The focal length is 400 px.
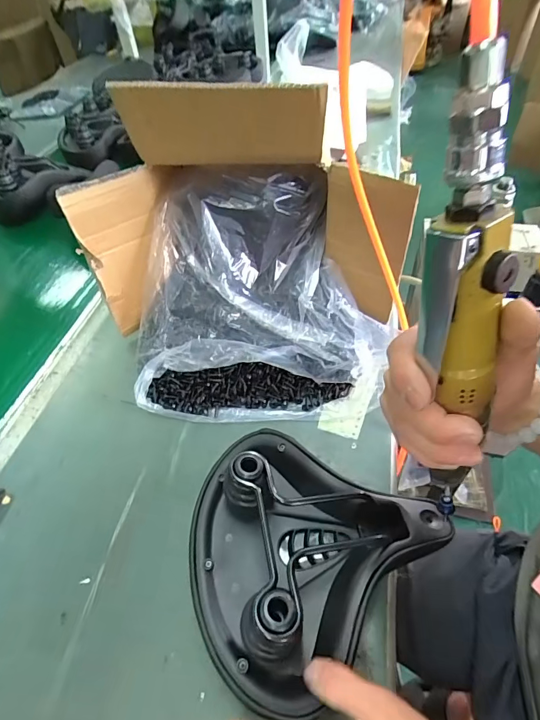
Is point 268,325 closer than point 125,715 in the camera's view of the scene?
No

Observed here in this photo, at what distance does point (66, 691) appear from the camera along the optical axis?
36.5 centimetres

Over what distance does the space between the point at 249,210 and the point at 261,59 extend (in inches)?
52.42

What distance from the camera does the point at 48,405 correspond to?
58.7cm

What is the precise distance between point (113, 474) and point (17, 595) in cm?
15.0

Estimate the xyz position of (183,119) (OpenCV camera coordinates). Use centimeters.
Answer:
(-9.3, -26.0, 43.1)

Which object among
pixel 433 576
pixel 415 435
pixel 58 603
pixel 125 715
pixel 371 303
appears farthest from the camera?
pixel 371 303

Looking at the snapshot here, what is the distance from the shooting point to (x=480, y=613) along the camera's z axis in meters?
0.442

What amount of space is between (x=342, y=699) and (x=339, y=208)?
530mm

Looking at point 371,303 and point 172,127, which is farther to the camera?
point 371,303

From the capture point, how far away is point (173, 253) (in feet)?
1.891

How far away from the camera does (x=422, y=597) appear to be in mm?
493

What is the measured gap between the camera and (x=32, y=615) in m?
0.407

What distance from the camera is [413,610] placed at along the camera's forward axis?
497 millimetres

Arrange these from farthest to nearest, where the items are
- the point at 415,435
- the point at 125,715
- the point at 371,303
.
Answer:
the point at 371,303
the point at 125,715
the point at 415,435

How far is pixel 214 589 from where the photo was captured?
0.369 m

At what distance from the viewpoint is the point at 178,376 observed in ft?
1.897

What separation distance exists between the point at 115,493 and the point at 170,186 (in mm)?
416

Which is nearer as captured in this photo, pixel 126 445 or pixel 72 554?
pixel 72 554

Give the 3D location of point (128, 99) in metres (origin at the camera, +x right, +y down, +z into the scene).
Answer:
(-0.151, -0.277, 0.426)

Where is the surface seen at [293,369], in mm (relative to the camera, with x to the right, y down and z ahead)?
(32, 13, 544)

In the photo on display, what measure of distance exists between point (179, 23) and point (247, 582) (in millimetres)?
2127

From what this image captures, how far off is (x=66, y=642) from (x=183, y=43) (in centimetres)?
220.4
